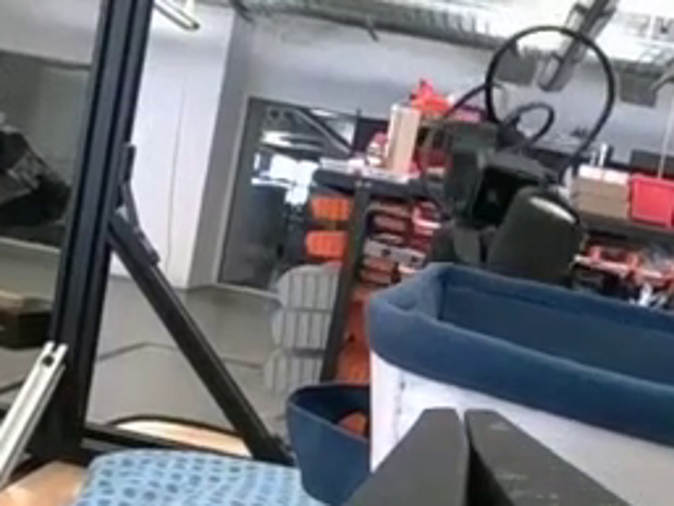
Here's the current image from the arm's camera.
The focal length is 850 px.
Query: How far away does the spot at (483, 192) sit from the point where this was shot?
Result: 23 in.
Query: How far away does the spot at (276, 135) sit from the point where this was shot?
Result: 205 in.
Query: How far away does the spot at (601, 410) sit from the point where this was shot?
Result: 6 in.
Query: How far away does the spot at (226, 19) sit from the point where this was shot?
Result: 207 in.
Query: How far away does the spot at (132, 30) sit from the point where this was shot?
Result: 30 in.
Query: How far away does the spot at (48, 56) sit from the point where this was shot?
Result: 202 in.
Query: How much is the distance from the spot at (276, 135) to the spot at (226, 19)?
Result: 30 in.
